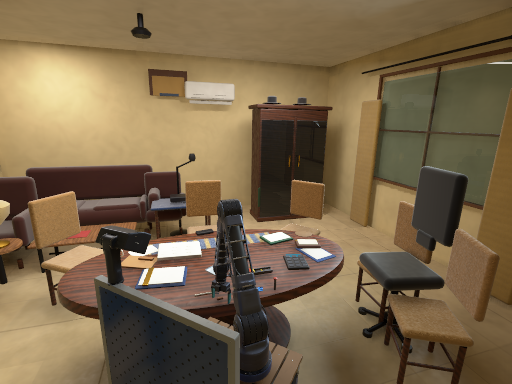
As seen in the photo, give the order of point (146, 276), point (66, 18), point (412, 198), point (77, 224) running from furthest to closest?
1. point (412, 198)
2. point (66, 18)
3. point (77, 224)
4. point (146, 276)

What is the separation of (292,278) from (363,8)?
3.065 meters

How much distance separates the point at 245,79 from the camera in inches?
233.09

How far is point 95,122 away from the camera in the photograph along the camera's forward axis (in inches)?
208.52

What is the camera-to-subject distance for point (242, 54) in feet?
17.615

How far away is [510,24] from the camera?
3.036 m

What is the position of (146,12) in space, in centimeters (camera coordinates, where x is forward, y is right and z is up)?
(335.7, -132.8, 217.7)

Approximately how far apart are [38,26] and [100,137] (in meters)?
1.940

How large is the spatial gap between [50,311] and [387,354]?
3303 mm

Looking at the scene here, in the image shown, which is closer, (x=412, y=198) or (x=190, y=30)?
(x=190, y=30)

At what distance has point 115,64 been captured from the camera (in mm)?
5167

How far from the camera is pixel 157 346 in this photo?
84.2 cm

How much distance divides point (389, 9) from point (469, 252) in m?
2.765

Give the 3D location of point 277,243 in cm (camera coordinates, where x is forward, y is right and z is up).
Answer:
(265.7, 20.6, -49.4)

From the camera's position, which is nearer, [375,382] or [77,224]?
[375,382]

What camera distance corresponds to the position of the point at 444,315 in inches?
83.74

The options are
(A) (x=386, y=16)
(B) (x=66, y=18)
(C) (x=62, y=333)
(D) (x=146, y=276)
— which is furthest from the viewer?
(B) (x=66, y=18)

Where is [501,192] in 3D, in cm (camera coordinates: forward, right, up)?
(306.9, 272.2, -0.6)

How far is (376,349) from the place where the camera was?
96.59 inches

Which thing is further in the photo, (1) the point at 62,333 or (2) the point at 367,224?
(2) the point at 367,224

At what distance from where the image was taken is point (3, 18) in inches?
143.60

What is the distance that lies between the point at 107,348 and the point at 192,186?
277.8 cm

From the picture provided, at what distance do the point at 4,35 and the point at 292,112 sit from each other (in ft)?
15.920
